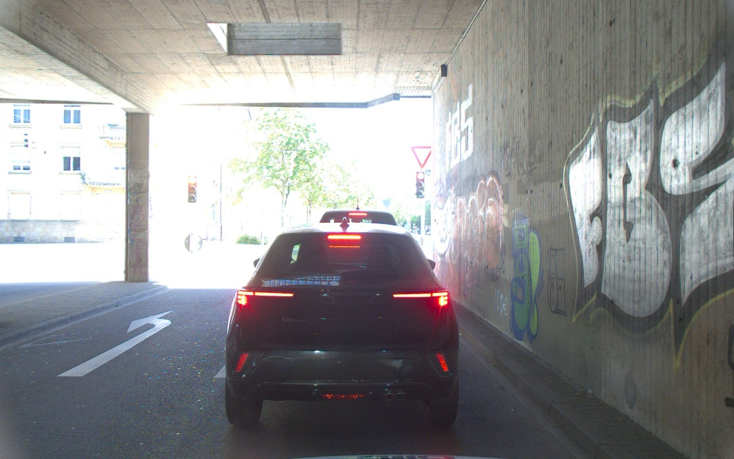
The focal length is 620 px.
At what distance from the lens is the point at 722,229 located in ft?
12.1

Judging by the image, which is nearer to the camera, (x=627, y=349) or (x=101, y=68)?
(x=627, y=349)

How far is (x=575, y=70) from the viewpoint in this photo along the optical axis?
6043 mm

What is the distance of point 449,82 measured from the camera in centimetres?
1354

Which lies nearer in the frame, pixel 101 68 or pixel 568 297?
pixel 568 297

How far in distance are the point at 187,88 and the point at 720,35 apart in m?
13.5

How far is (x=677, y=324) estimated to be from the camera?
4.18 metres

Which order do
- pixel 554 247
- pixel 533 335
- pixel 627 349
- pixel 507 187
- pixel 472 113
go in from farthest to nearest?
pixel 472 113, pixel 507 187, pixel 533 335, pixel 554 247, pixel 627 349

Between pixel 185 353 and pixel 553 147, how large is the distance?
4.82 m

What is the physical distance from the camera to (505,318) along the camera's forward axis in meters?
8.68

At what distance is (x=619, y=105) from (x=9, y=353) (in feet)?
23.0

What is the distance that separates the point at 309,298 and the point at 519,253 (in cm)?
438

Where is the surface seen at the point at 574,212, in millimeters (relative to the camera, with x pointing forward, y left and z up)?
(6071, -1986, 126)

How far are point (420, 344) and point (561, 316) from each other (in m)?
2.74

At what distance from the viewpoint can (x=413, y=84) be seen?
15469 millimetres

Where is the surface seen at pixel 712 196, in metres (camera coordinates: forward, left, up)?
(3.80, -2.09, 0.17)

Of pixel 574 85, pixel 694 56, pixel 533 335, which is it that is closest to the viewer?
pixel 694 56

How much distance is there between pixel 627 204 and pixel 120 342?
248 inches

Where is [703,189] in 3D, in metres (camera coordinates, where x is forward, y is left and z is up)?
(3.89, -2.09, 0.22)

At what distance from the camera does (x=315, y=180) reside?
201ft

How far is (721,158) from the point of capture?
12.2 feet

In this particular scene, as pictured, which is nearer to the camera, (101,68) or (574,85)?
(574,85)

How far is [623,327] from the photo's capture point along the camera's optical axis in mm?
5073
